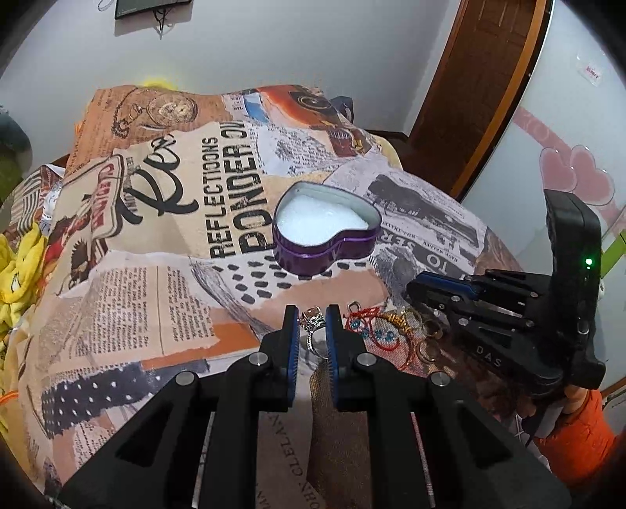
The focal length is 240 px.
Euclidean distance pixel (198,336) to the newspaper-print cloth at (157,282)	5.6 cm
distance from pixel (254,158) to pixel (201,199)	10.1 cm
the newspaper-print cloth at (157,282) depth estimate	14.8 cm
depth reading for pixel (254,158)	30.5 cm
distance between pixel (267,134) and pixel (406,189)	23.3 cm
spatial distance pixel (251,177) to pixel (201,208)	7.7 cm
